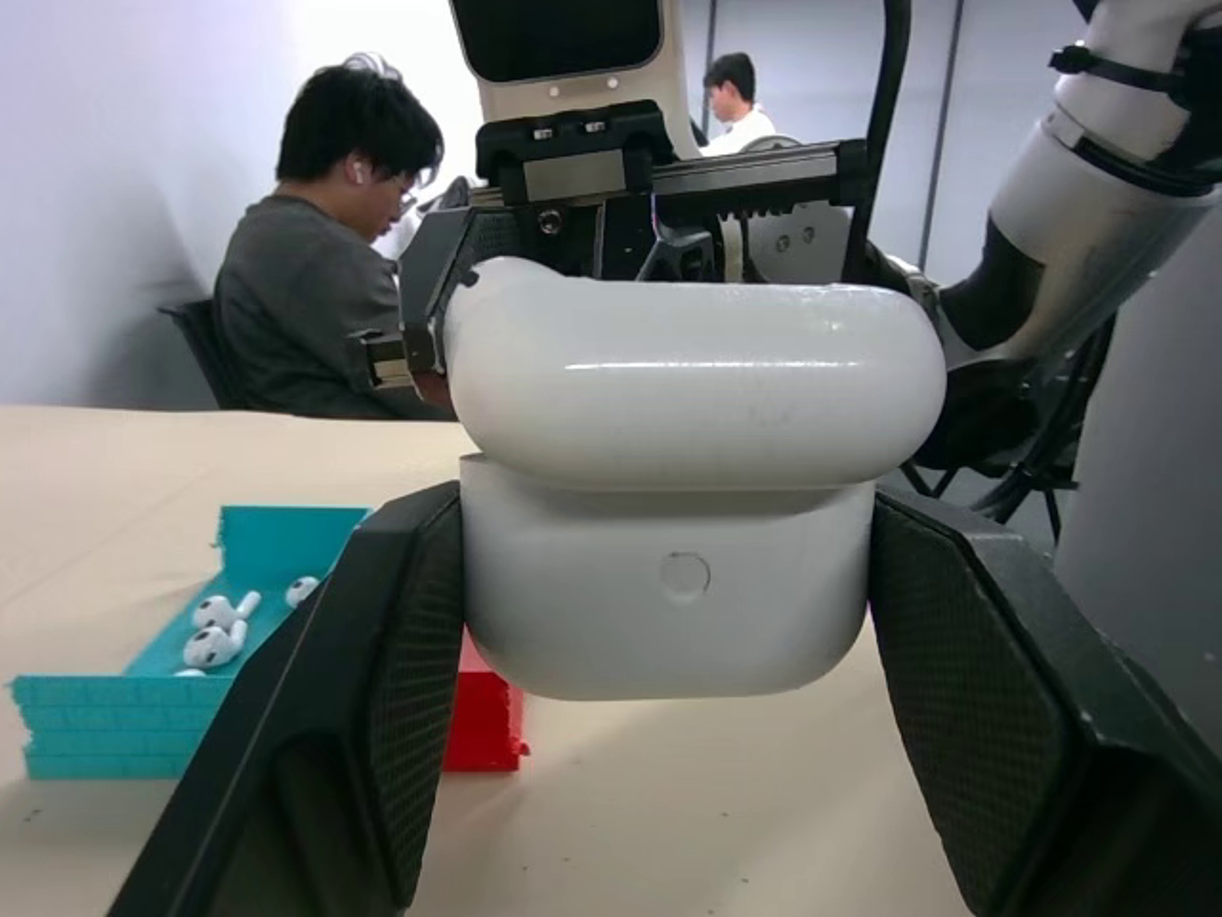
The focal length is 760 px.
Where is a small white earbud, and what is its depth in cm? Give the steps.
Pixel: (214, 648)
Opposite edges: (184, 653), (246, 639)
Apparent size = sqrt((246 - 184)^2 + (653 - 639)^2) = 64 px
Physical size: about 2.5 cm
Distance from the camera = focal length * physical size / apparent size = 760 * 2.5 / 64 = 29.7 cm
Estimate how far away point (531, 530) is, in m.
0.09
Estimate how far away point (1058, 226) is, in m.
0.27
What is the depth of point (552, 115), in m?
0.15
